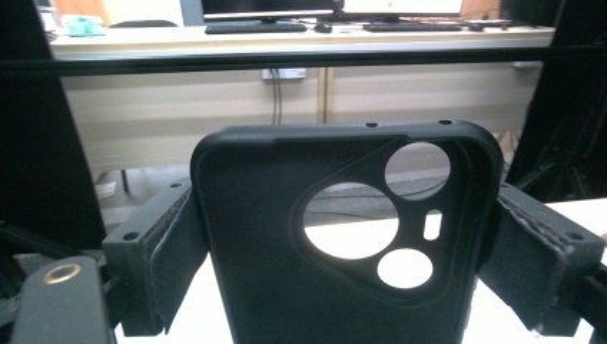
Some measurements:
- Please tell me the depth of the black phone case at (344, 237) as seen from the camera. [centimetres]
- 35.1 centimetres
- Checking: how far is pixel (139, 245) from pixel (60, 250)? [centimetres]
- 130.0 centimetres
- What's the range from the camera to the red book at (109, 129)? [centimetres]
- no red book in this image
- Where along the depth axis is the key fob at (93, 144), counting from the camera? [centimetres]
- not in view
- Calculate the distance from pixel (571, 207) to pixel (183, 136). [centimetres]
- 125.1 centimetres
